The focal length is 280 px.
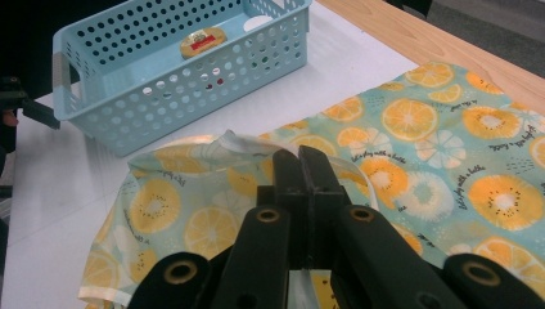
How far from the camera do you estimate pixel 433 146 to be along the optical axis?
0.871 ft

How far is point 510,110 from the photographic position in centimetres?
26.8

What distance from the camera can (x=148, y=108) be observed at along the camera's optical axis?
30.1cm

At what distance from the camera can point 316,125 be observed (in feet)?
0.99

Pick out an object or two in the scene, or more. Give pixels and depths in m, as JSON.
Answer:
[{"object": "bag", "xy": [418, 129], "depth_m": 0.278}]

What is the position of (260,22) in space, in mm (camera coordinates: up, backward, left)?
(185, -391, 17)

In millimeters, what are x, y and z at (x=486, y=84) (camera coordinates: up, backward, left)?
(73, -290, -224)

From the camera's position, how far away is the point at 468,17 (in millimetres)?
1349

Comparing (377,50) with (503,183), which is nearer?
(503,183)

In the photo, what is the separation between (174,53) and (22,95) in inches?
8.00

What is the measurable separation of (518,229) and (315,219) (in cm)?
22.5

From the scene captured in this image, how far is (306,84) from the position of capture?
0.35 m

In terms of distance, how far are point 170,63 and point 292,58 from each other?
20.0 centimetres

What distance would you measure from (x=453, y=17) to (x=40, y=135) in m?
1.70

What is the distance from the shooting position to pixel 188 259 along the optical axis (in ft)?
0.20

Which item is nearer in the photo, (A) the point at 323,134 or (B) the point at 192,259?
(B) the point at 192,259

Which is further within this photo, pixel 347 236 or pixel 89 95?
pixel 89 95

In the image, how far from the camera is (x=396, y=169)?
0.26 meters
